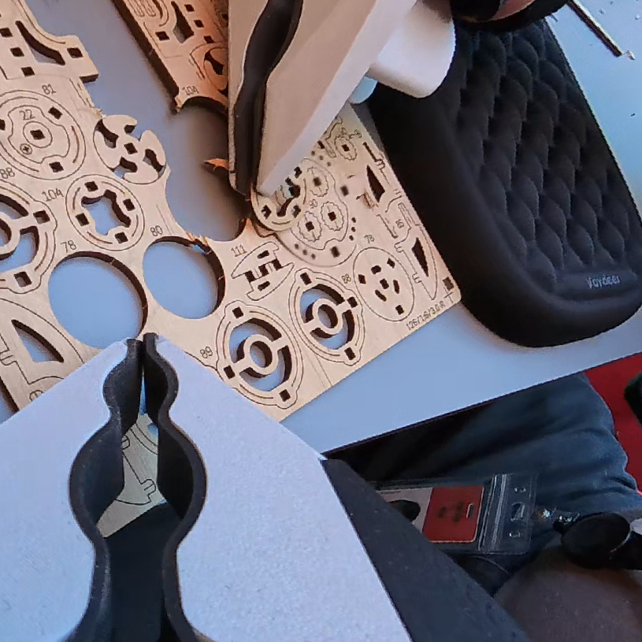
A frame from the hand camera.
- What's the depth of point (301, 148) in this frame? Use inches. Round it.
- Approximately 7 in
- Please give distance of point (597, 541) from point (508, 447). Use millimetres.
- Approximately 144 mm
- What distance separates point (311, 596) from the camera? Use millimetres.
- Approximately 74 mm
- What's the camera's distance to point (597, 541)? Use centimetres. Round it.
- Approximately 34 cm
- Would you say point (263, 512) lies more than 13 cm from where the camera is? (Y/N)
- N
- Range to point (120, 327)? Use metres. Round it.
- Approximately 0.15 m
